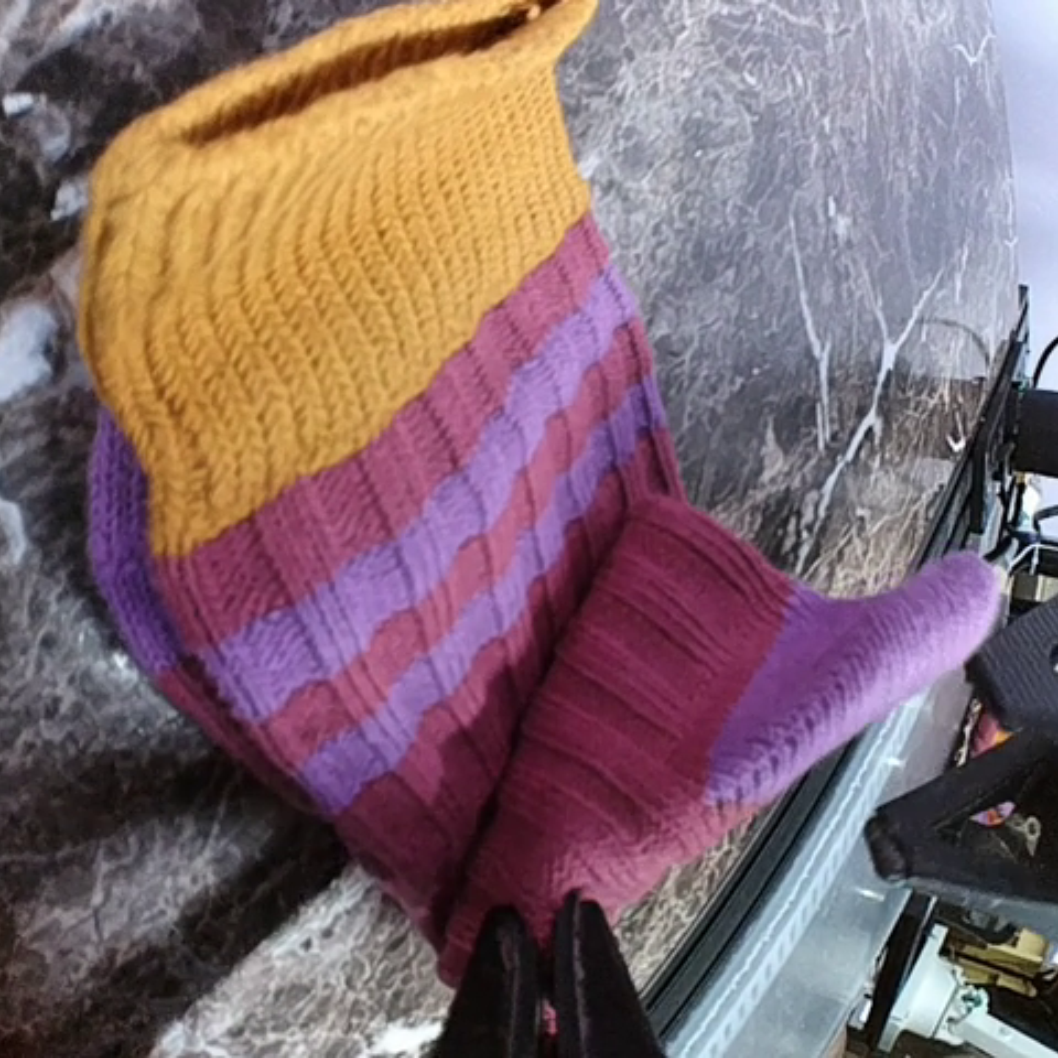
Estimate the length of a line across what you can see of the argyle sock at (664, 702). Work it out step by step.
True size ≈ 3.8 cm
Edge pixels: (588, 597), (748, 816)
Size in pixels = sqrt((748 - 588)^2 + (816 - 597)^2) = 271 px
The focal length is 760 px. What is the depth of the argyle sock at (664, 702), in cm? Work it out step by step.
Distance = focal length * true size / size in pixels = 760 * 3.8 / 271 = 10.7 cm
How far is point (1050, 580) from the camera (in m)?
0.706
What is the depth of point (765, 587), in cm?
10.4
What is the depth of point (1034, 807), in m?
0.141
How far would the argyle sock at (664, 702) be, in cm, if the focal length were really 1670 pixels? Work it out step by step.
Distance = focal length * true size / size in pixels = 1670 * 3.8 / 271 = 23.4 cm
